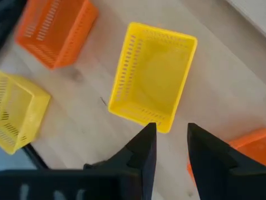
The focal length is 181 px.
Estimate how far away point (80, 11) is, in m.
0.32
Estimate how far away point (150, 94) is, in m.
0.34
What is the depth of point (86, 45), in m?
0.38
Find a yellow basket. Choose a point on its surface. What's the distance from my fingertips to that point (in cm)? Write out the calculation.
Where the fingertips would meet: pixel (174, 129), depth ≈ 10.9 cm
Yellow basket: pixel (153, 79), depth ≈ 33.6 cm
Forward = object depth − fingertip depth = 33.6 − 10.9 = 22.7 cm
Right of the fingertips ≈ -1.7 cm
Down from the fingertips ≈ -5.5 cm
Distance = √(forward² + right² + down²) = √(22.7² + (-1.7)² + (-5.5)²) = 23.4 cm
